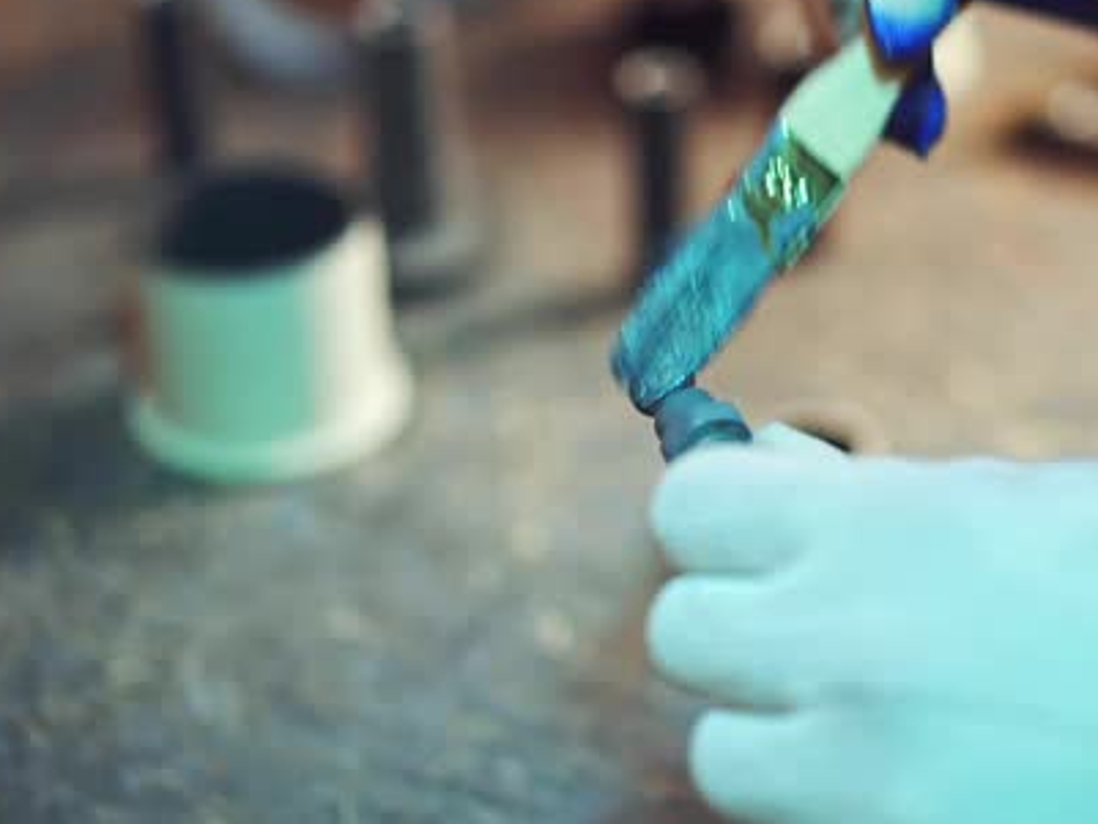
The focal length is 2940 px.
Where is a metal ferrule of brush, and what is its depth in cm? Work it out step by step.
Pixel: (787, 195)
Endpoints: (781, 121), (789, 266)
Apparent span = sqrt((789 - 781)^2 + (266 - 121)^2) = 145 px
Actual span ≈ 4.0 cm
Distance from the camera = focal length * actual span / apparent span = 2940 * 4.0 / 145 = 81.1 cm
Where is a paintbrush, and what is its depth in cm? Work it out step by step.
Pixel: (757, 225)
Endpoints: (628, 395), (883, 61)
Apparent span = sqrt((883 - 628)^2 + (395 - 61)^2) = 420 px
Actual span ≈ 11.5 cm
Distance from the camera = focal length * actual span / apparent span = 2940 * 11.5 / 420 = 80.5 cm
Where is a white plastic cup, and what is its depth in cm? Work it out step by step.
Pixel: (266, 332)
Endpoints: (264, 480), (272, 171)
Apparent span = sqrt((272 - 264)^2 + (480 - 171)^2) = 309 px
Actual span ≈ 11.6 cm
Distance from the camera = focal length * actual span / apparent span = 2940 * 11.6 / 309 = 110.4 cm
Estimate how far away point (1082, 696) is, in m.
0.70
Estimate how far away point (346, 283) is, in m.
1.09
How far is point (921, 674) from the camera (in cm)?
70.9
